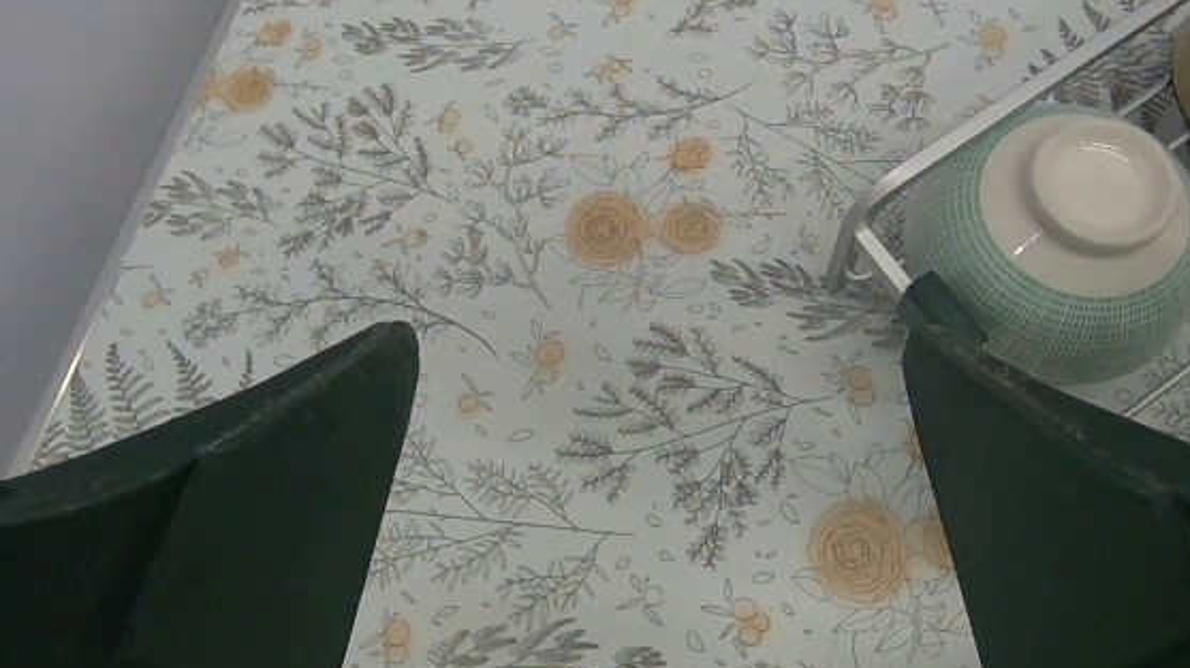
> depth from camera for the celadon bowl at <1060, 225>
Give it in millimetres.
Around 274 millimetres.
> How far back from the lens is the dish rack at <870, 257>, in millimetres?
It's roughly 313 millimetres from the lens.
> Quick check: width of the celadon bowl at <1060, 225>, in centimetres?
Probably around 9.6 centimetres.
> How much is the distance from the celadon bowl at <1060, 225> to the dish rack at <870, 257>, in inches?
It comes to 2.6 inches.
